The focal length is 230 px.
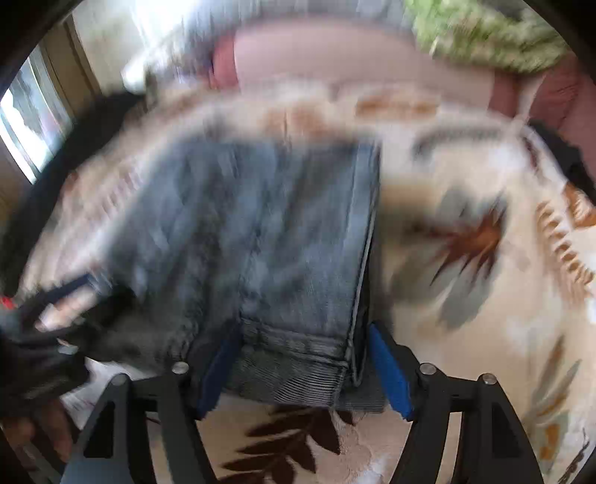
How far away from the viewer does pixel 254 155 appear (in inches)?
6.25

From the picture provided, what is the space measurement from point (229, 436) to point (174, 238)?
136mm

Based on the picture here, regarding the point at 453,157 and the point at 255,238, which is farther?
the point at 453,157

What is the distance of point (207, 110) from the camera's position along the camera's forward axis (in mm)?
362

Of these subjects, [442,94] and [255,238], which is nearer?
[255,238]

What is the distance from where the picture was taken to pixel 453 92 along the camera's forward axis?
32.1cm

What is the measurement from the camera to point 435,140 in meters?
0.230

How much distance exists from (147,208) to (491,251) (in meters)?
0.292

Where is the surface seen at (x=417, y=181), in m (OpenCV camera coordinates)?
(0.116, -0.080, 0.198)

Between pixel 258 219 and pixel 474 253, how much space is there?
17.4 cm

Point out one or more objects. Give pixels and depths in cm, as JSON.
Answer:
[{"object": "pants", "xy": [261, 231], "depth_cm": 14.0}]

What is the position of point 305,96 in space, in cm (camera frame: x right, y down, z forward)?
(0.7, -28.4, 32.1)

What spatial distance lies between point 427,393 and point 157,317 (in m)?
0.142

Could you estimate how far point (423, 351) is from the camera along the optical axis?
12.7 cm

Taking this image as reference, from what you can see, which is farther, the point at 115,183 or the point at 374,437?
the point at 115,183

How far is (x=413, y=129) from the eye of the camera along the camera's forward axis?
24.6 centimetres

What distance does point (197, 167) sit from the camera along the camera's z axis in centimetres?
16.0

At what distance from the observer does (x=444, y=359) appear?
0.397ft
